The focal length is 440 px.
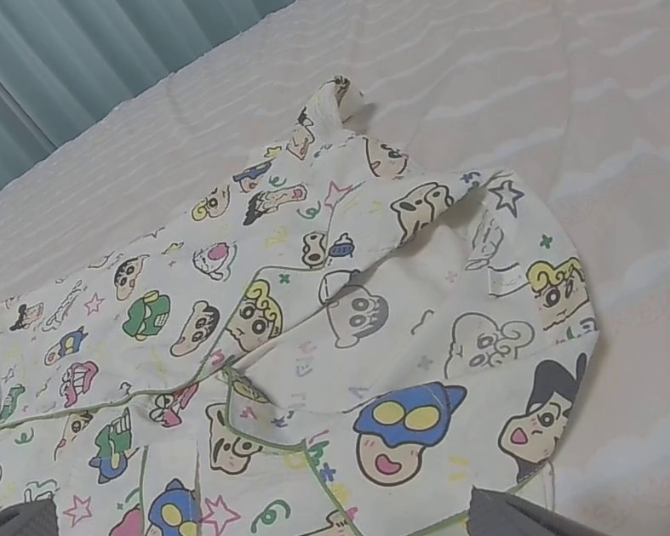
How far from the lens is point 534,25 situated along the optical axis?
452 mm

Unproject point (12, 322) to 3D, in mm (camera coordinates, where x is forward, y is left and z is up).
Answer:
(474, 416, -69)

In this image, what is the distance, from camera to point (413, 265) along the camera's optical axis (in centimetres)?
27.8

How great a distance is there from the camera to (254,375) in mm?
265

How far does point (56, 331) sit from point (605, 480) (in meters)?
0.48

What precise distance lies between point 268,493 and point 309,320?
112 millimetres

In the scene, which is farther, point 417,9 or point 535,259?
point 417,9

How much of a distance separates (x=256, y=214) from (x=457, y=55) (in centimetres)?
28.5

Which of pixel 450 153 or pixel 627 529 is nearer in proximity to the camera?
pixel 627 529

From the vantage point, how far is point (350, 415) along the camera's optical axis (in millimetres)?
200

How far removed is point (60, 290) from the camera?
18.05 inches

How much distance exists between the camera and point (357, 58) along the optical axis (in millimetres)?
577

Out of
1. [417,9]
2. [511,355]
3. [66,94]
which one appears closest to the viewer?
[511,355]

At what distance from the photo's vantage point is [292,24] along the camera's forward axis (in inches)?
36.00

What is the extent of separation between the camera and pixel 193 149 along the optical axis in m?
0.61

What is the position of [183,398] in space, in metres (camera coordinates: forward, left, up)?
(0.267, 0.096, -0.085)

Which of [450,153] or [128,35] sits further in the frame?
[128,35]

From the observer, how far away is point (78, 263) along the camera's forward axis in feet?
1.71

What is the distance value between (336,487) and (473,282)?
0.13m

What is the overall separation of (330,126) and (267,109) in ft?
0.79

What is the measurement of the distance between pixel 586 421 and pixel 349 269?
0.16m

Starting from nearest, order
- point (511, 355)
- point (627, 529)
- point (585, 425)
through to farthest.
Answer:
point (627, 529) → point (585, 425) → point (511, 355)

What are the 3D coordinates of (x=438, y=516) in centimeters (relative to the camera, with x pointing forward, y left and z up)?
(16.5, -4.5, -10.0)
